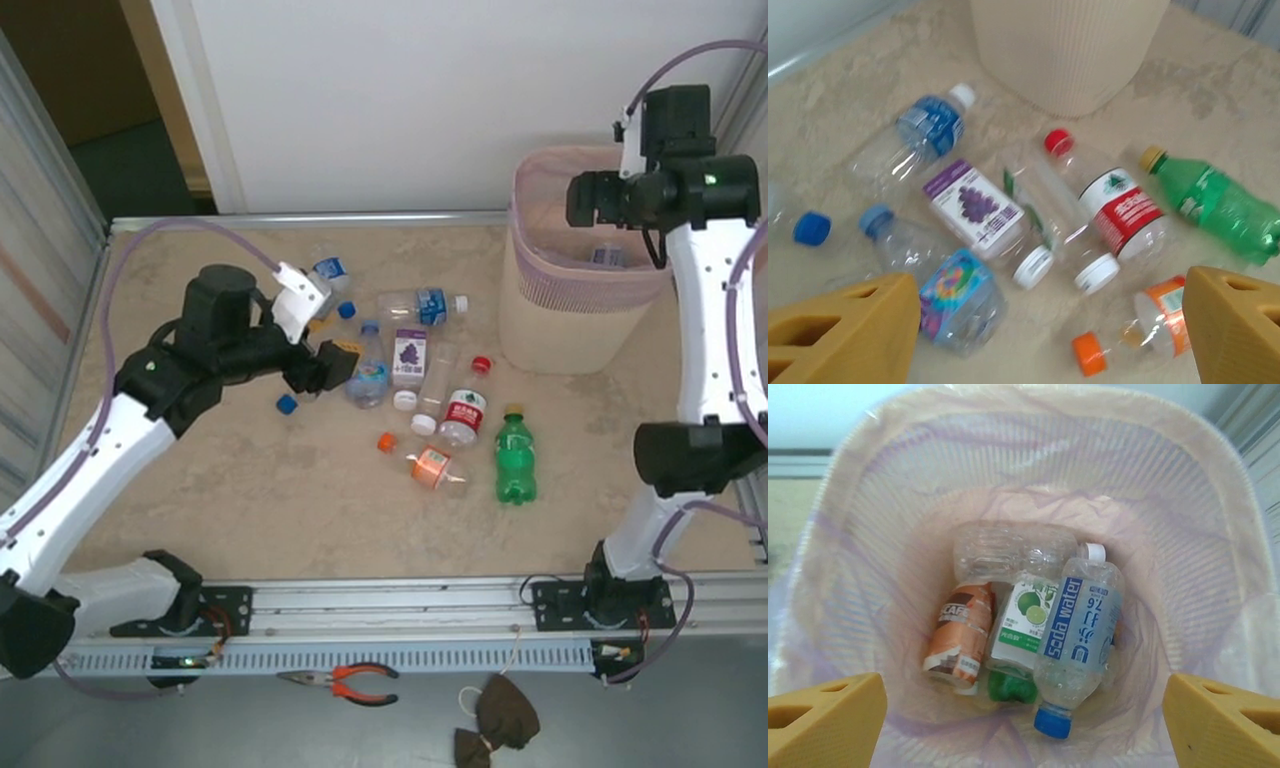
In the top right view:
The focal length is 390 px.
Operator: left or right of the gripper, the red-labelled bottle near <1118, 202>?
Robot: right
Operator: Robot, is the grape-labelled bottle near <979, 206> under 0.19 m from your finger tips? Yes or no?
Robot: no
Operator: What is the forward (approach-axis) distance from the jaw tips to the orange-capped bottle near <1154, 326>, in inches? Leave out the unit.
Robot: 6.0
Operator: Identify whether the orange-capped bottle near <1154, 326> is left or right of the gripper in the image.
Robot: right
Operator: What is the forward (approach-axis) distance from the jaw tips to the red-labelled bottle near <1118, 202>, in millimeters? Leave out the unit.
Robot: 235
